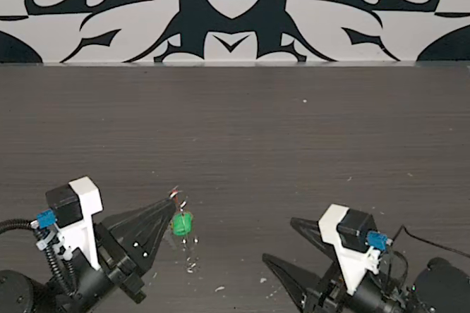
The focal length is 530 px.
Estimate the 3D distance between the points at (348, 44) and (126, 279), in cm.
87.5
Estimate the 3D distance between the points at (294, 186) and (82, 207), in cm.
57.7
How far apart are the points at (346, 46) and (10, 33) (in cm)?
77.4
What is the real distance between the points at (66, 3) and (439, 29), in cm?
82.6
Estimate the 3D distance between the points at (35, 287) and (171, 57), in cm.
81.6
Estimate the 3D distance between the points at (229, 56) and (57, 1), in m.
0.40
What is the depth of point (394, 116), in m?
1.15
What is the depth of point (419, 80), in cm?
124.3
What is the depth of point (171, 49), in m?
1.24
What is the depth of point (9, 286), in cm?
49.4
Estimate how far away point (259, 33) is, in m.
1.22
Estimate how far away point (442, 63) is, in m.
1.27
